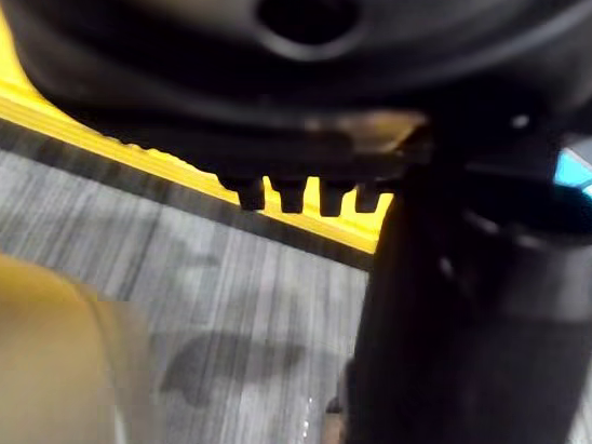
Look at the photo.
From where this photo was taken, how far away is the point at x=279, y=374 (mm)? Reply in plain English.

The camera sees the point at x=279, y=374 at a depth of 633 mm.

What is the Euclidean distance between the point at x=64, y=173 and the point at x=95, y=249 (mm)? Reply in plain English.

The actual distance between the point at x=64, y=173 and the point at x=95, y=249 is close to 147 mm.

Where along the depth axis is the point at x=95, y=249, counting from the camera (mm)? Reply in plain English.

From the lens, the point at x=95, y=249 is about 573 mm away.

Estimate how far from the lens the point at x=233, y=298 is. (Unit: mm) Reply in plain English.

Looking through the camera, the point at x=233, y=298 is about 647 mm away.

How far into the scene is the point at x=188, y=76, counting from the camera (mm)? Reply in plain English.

Along the camera's viewing axis, the point at x=188, y=76 is 70 mm out.

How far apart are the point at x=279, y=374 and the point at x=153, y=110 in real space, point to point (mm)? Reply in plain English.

distance from the point at x=279, y=374 to the point at x=153, y=110 is roughly 647 mm

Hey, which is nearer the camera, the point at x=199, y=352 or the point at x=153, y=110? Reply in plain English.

The nearer to the camera, of the point at x=199, y=352 and the point at x=153, y=110, is the point at x=153, y=110.

